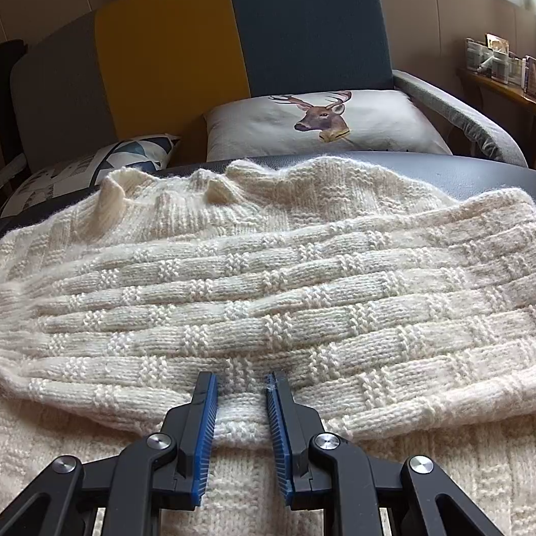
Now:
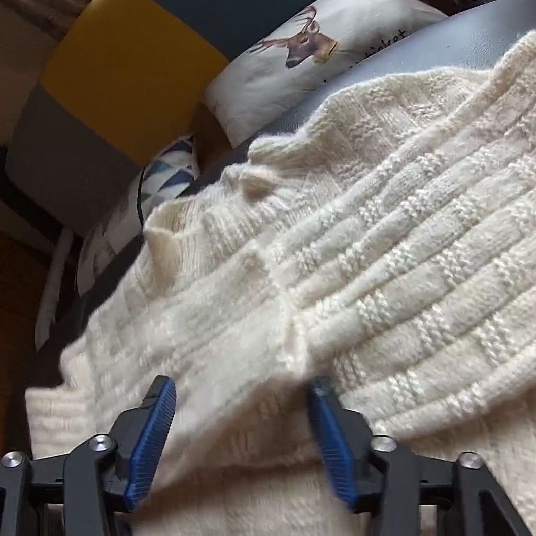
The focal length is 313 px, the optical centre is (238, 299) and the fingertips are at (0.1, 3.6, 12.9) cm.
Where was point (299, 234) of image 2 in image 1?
[239, 241]
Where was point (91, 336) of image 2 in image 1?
[0, 249]
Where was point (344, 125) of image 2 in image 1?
[321, 183]
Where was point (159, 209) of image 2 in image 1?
[125, 171]
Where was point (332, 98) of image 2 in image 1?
[324, 159]
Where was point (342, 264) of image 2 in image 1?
[264, 279]
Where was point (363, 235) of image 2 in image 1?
[293, 265]
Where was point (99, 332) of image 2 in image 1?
[9, 248]
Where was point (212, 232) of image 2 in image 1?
[162, 210]
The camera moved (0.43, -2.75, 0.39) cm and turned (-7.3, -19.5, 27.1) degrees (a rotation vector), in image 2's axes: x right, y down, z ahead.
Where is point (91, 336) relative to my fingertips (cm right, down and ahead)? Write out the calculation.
In image 1: (0, 249)
Lens distortion: too large to triangulate
Estimated depth: about 29.3 cm
Right of the camera: about -15.1 cm
Down from the camera: about 3.9 cm
From the fingertips = (right, down, depth) - fingertips = (-15.1, 3.9, 29.3) - (0.1, 3.6, 12.9) = (-15.2, 0.3, 16.4) cm
Is that point where the fingertips would close? no
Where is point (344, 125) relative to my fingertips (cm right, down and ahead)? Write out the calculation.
In image 1: (321, 183)
Lens distortion: too large to triangulate
Estimated depth: about 15.1 cm
Right of the camera: about 6.1 cm
Down from the camera: about -9.9 cm
From the fingertips = (right, down, depth) - fingertips = (6.1, -9.9, 15.1) - (0.1, 3.6, 12.9) = (6.0, -13.5, 2.2) cm
Is that point where the fingertips would close? no
